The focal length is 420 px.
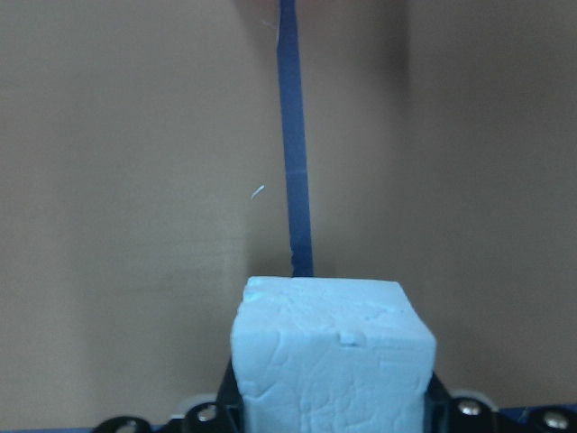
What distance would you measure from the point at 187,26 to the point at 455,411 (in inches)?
7.00

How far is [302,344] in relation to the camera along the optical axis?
0.121 m

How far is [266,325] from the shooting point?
0.125 metres

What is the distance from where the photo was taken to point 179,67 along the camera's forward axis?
18.6 centimetres

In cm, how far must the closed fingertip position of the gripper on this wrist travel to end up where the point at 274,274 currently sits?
5.0

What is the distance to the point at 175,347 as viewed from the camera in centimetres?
19.9

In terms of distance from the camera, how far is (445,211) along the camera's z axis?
190 millimetres

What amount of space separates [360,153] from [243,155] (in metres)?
0.053

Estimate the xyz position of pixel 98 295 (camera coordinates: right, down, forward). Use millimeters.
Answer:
(-91, 36, 197)

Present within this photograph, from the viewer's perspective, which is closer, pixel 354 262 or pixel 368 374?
pixel 368 374

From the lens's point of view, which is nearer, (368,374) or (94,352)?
(368,374)

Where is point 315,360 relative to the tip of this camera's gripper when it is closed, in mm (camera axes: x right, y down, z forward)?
(-5, -16, -39)

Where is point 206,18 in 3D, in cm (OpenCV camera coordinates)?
(-3.7, -8.8, 18.4)

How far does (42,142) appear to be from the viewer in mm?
191

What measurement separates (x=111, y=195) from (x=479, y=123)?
0.169m

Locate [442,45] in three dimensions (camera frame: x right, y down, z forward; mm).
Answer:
(66, -76, 183)

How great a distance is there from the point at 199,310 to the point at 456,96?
15.2 cm

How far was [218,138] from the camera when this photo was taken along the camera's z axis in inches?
7.44

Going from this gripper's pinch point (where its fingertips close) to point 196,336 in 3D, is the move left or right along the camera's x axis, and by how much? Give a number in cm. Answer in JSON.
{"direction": "left", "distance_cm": 5.7}

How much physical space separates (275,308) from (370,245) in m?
0.072

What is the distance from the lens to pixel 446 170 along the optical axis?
188 mm

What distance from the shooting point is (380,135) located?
187 millimetres

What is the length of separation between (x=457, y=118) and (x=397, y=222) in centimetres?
5.3

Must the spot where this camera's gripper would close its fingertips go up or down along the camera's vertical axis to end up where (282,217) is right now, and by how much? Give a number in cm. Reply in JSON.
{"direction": "up", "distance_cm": 5.8}
